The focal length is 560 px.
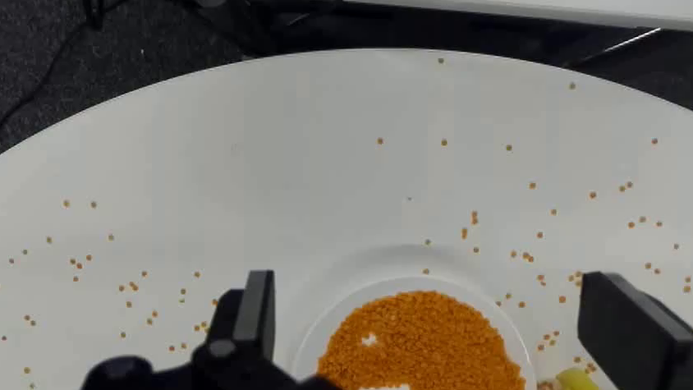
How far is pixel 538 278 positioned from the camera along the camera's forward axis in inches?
17.40

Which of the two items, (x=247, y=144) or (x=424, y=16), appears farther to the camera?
(x=424, y=16)

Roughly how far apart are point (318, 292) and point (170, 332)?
12.4 cm

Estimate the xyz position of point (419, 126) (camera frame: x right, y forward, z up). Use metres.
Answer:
(0.054, 0.433, 0.052)

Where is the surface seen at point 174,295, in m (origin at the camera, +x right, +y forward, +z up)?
(-0.138, 0.438, -0.081)

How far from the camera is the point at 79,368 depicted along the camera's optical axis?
441 mm

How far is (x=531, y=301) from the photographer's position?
0.44m

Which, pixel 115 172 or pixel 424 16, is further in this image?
pixel 424 16

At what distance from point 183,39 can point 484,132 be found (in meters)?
0.94

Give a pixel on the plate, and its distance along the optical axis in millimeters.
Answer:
[309,355], 443 millimeters

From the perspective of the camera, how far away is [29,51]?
1.21 m

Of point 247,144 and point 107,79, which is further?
point 107,79

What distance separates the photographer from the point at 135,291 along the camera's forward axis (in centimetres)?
43.8

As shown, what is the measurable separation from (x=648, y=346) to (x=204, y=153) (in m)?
0.36

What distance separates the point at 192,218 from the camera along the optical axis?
1.427 feet

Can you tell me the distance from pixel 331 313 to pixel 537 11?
0.27 metres

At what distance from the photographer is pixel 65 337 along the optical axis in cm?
43.9

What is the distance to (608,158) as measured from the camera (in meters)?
0.44
